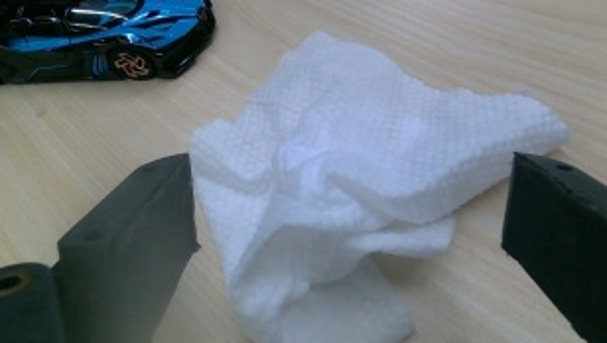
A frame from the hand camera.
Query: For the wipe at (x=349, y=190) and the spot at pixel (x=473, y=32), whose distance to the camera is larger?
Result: The farther one is the spot at pixel (x=473, y=32).
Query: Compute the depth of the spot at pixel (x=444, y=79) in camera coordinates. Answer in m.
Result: The spot at pixel (x=444, y=79) sits about 0.191 m away.
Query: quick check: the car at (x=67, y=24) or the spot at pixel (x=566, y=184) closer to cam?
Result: Should be the spot at pixel (x=566, y=184).
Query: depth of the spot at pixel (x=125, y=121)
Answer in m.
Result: Estimated at 0.207 m.
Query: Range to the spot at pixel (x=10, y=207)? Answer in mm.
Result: I'd estimate 189 mm.
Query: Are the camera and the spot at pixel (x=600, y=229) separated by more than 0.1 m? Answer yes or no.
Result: No.
